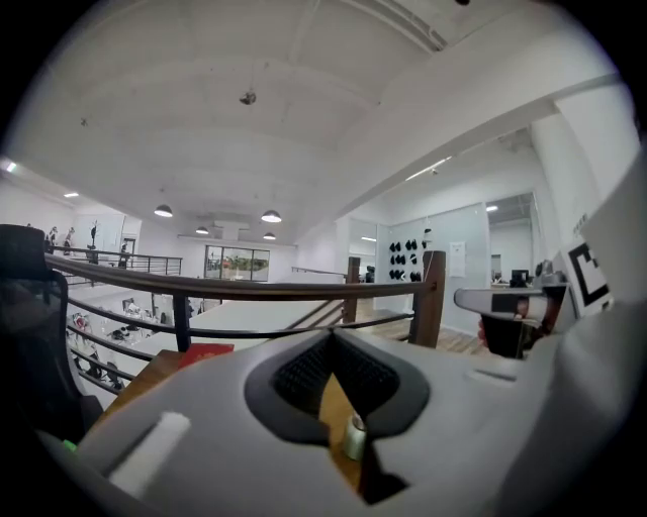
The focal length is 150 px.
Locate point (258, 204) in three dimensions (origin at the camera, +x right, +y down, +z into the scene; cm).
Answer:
(-215.0, -169.6, 454.1)

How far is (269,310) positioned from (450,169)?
156.97 inches

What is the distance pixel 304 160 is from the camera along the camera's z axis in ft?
9.774

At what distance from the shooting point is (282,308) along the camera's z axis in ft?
6.714

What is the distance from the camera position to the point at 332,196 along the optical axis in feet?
9.735

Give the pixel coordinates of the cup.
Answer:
[356, 437]

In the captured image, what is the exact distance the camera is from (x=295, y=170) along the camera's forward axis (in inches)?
128.88

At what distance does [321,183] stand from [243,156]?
1.904 meters

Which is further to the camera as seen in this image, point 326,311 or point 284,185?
point 284,185

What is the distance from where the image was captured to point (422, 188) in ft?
9.683

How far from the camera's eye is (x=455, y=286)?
2360mm

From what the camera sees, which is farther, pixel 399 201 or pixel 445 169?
pixel 399 201

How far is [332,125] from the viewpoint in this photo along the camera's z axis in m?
2.138

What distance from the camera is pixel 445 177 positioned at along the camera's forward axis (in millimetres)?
2363

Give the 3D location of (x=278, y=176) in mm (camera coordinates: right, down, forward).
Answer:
(-1145, -2000, 3417)

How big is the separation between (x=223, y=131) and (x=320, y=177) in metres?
2.365

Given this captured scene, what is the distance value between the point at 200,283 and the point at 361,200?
2257 millimetres

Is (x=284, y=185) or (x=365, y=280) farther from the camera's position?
(x=365, y=280)
